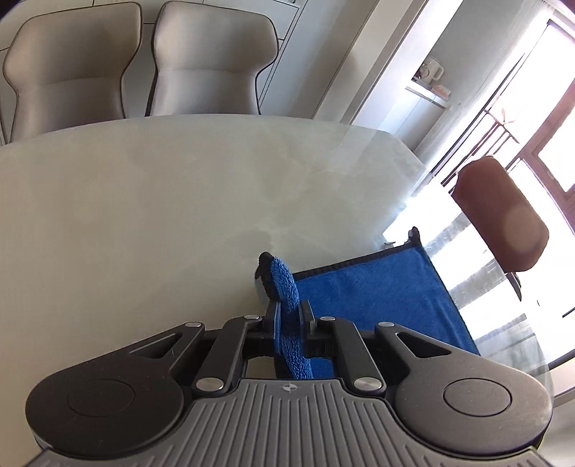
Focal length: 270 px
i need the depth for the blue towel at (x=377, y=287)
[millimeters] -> 287 millimeters
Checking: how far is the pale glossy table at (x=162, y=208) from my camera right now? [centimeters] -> 26 centimeters
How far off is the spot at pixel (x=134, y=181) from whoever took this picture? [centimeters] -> 26 centimeters
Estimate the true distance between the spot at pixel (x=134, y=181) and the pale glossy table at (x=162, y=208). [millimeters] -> 54 millimeters
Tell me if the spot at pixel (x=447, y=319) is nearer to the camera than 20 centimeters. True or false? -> false
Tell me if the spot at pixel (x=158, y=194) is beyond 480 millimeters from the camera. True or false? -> false
